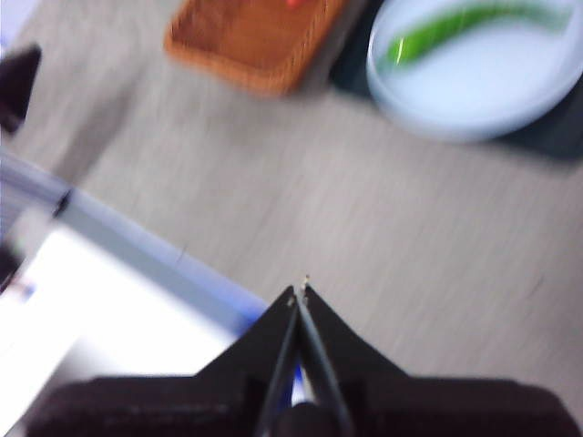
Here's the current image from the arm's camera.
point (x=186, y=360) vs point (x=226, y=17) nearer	Point (x=186, y=360)
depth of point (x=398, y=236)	15.2 in
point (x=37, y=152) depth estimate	23.8 in
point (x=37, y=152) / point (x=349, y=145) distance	18.4 in
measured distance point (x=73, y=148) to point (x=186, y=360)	14.0 in
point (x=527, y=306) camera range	13.1 in
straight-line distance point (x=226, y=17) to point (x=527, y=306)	18.8 in
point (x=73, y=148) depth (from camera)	22.9 in
